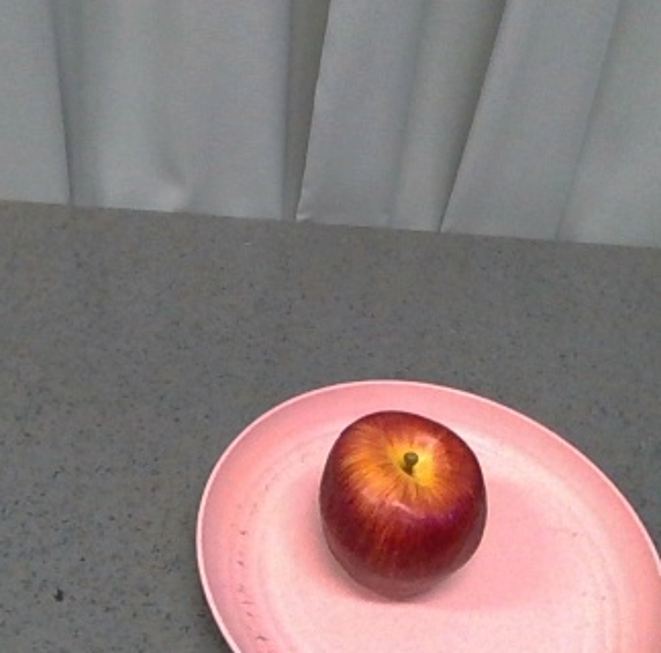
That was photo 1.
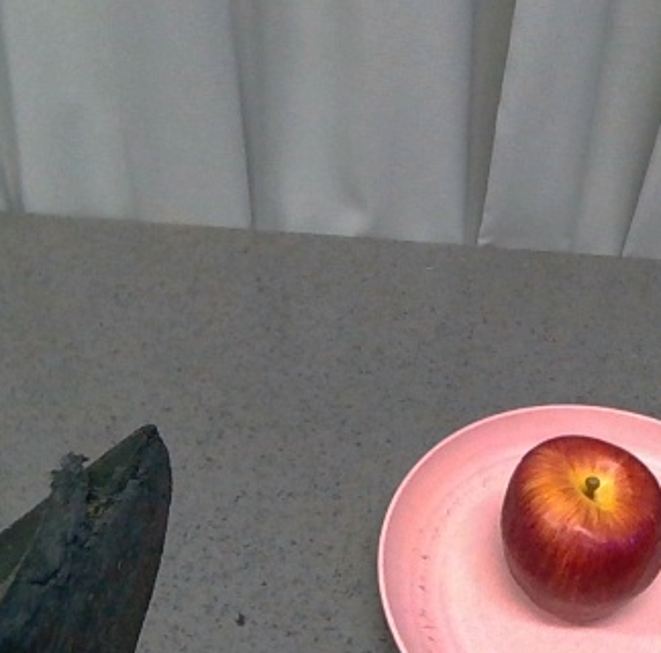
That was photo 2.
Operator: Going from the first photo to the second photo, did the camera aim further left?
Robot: yes
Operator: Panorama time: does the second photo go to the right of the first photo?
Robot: no
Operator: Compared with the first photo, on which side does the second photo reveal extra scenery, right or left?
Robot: left
